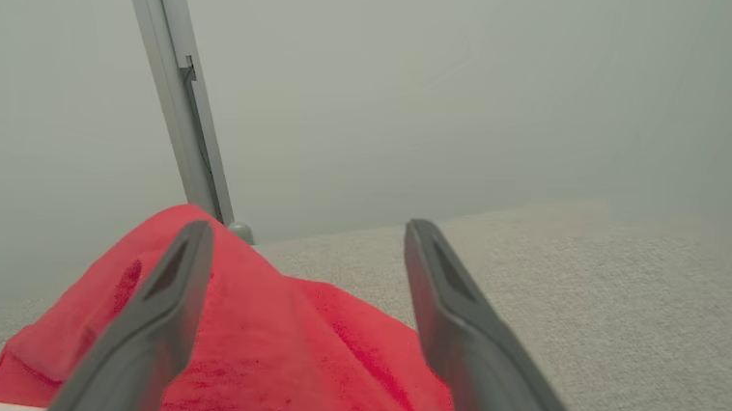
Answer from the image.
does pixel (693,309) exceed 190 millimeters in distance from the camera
yes
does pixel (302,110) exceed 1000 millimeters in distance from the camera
no
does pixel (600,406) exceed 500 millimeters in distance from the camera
no
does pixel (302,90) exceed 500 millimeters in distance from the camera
yes
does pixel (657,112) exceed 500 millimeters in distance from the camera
yes
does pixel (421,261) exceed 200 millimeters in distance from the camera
no
